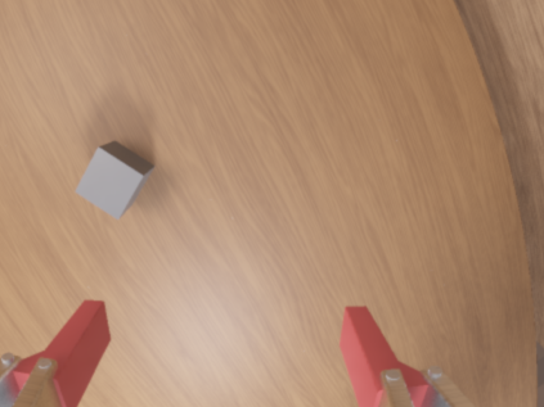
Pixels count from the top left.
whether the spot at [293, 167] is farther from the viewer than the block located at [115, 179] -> Yes
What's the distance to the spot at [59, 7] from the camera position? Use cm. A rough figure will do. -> 33 centimetres
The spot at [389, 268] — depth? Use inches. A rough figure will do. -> 17 inches
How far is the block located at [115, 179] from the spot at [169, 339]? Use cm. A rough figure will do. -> 21 centimetres
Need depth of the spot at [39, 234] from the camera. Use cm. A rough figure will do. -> 40 centimetres
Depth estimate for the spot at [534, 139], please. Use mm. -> 499 millimetres
